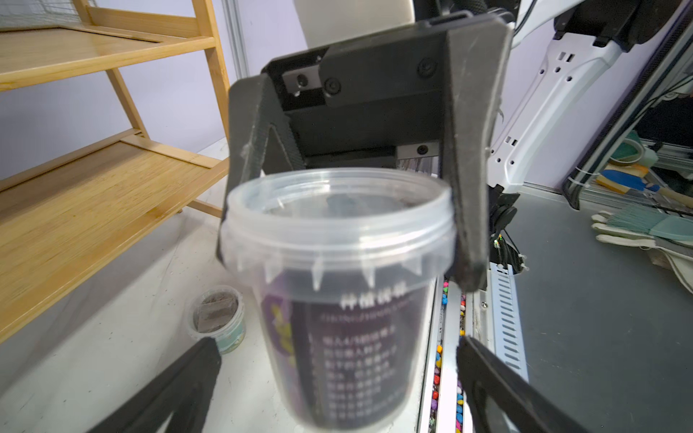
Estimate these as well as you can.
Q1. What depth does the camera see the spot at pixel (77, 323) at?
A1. Around 35.4 centimetres.

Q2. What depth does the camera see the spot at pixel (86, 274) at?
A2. Around 21.4 centimetres.

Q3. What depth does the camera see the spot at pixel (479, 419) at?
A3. Around 8.4 centimetres.

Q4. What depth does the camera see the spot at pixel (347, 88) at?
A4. Around 10.8 centimetres.

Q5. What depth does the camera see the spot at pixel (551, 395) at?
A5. Around 31.8 centimetres.

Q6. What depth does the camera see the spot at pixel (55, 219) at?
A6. Around 26.4 centimetres.

